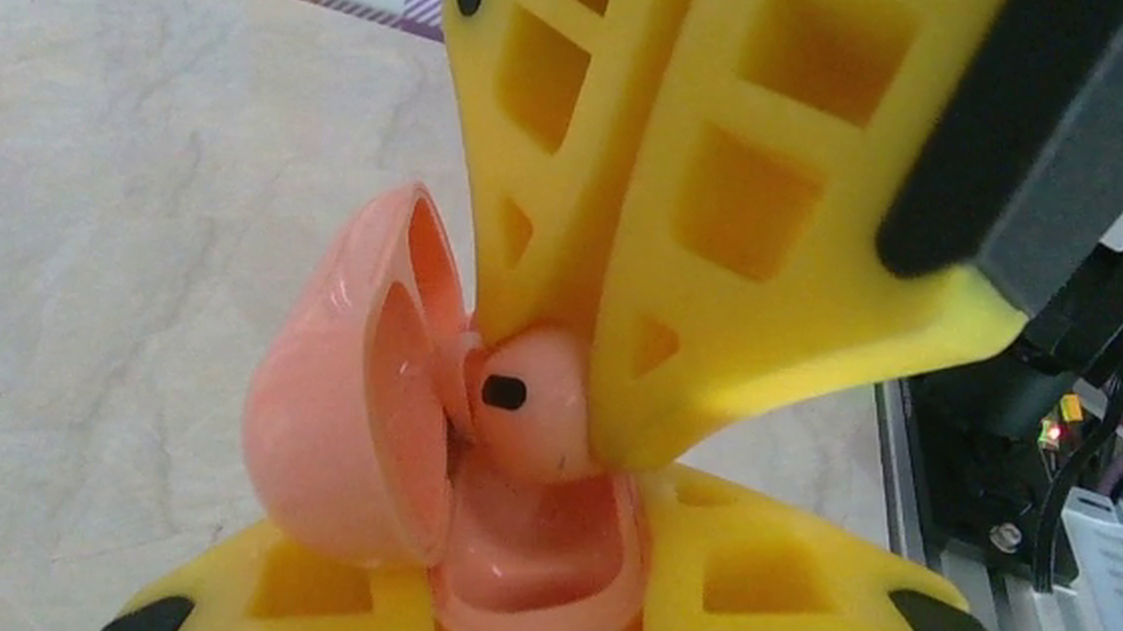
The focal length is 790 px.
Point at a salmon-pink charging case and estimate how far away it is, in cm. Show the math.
Location: (375, 369)
Endpoints: (297, 302), (619, 629)
Apparent size = √((619 − 297)² + (629 − 302)²) = 459 px
Actual size ≈ 3.8 cm
Distance from the camera = focal length × actual size ÷ apparent size = 790 × 3.8 ÷ 459 = 6.5 cm
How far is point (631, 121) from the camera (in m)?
0.064
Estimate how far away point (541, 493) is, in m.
0.076
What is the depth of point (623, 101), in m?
0.063
